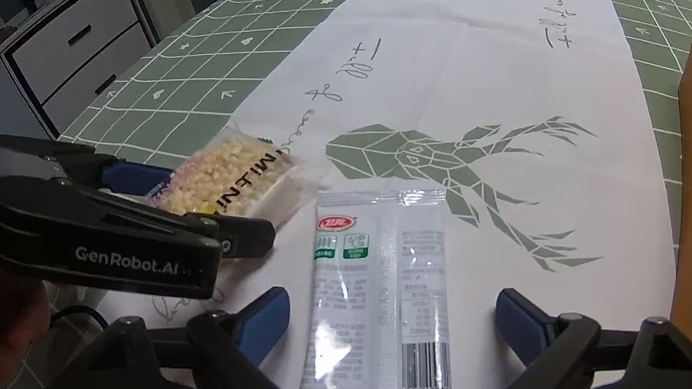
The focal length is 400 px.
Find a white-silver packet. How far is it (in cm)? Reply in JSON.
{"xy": [378, 331], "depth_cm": 16.0}
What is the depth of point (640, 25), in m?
0.32
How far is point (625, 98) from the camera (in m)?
0.24
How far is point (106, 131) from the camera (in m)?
0.30
